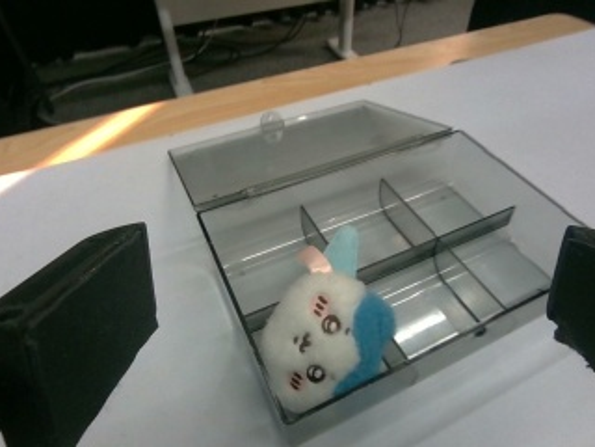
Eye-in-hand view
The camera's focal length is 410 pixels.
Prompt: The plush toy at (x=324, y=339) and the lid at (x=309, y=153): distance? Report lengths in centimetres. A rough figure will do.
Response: 19

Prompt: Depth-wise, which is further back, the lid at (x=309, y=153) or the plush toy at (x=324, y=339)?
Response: lid

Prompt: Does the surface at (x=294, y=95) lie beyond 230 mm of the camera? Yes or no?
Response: yes

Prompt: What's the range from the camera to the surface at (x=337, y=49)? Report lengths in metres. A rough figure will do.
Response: 1.88

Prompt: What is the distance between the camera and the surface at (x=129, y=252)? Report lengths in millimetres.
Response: 79

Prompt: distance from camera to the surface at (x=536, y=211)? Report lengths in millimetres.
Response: 230

